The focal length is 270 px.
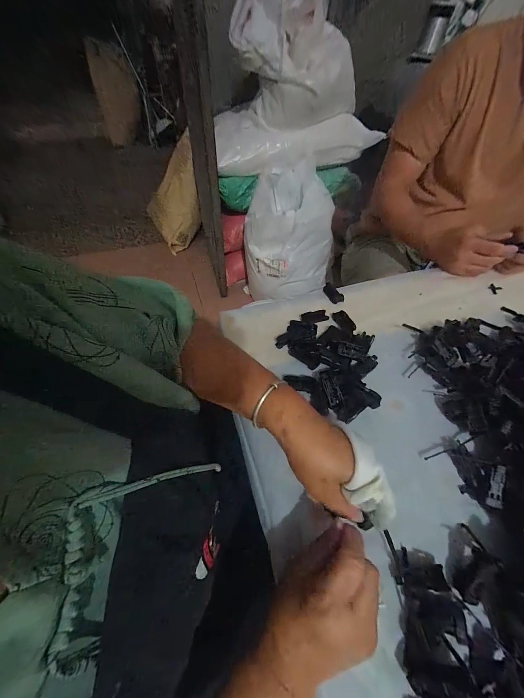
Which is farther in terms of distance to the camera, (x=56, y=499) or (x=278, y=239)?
(x=278, y=239)

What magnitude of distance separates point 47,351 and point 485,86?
85.4cm

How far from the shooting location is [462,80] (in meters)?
0.533

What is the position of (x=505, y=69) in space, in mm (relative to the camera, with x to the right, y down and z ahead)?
(461, -531, 516)

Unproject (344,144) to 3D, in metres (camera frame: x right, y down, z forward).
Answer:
(0.300, -0.744, 0.991)

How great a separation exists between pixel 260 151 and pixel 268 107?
0.147 m

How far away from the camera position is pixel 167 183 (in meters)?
1.375

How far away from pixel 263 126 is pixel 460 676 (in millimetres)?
1321

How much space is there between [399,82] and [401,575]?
5.223 ft

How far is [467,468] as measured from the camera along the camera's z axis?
1.059 feet

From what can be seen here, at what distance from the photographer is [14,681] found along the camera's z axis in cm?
12.6

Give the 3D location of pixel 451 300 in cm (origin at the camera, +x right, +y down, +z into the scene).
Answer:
(35.7, -9.2, 51.4)

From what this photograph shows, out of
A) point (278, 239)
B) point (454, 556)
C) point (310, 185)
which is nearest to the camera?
point (454, 556)

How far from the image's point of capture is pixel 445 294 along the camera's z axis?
20.57 inches

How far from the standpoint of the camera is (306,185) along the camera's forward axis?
104.5 cm

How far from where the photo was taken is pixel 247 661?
0.718 feet

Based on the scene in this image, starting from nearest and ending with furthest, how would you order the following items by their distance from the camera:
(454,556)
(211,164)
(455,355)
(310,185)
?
(454,556)
(455,355)
(310,185)
(211,164)

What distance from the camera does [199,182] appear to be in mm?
1326

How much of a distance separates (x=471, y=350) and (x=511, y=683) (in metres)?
0.361

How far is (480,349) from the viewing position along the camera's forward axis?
42.6cm

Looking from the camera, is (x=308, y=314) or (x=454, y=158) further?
(x=454, y=158)

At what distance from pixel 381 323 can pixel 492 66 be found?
0.540 meters

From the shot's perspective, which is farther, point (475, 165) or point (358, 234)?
point (358, 234)
